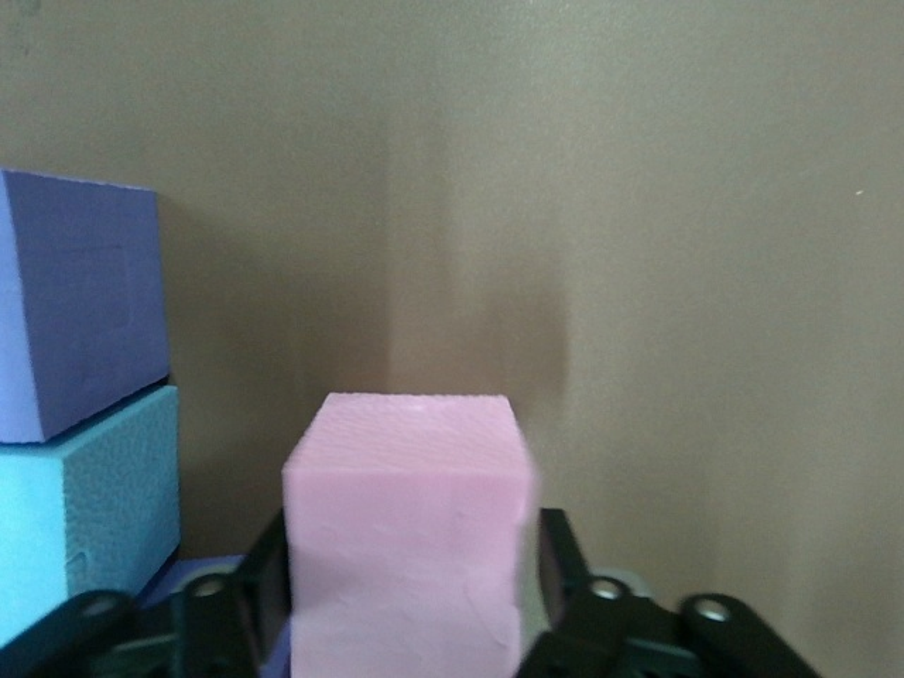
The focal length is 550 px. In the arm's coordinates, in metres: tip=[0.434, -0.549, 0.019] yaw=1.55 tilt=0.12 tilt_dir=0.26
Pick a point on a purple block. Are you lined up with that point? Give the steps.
Purple block: at (79, 304)
Going straight down, the gripper lands at: (422, 552)
Gap right in the picture ≈ -0.082 m
Gap up in the picture ≈ 0.078 m
Picture right, in the arm's axes = (cos(yaw), sin(yaw)) = (cos(1.55), sin(1.55)) = (0.021, 1.000)
Picture up, in the arm's axes = (-sin(yaw), cos(yaw)) = (-1.000, 0.021)
Move = gap right × picture right + gap up × picture up = -0.082 × (0.021, 1.000) + 0.078 × (-1.000, 0.021) = (-0.080, -0.080) m
Goal = tip + move = (0.434, -0.549) + (-0.080, -0.080) = (0.354, -0.629) m
Length of the move = √((-0.080)² + (-0.080)²) = 0.113 m
Lined up (within 0.02 m)? 0.113 ≥ 0.02, so no
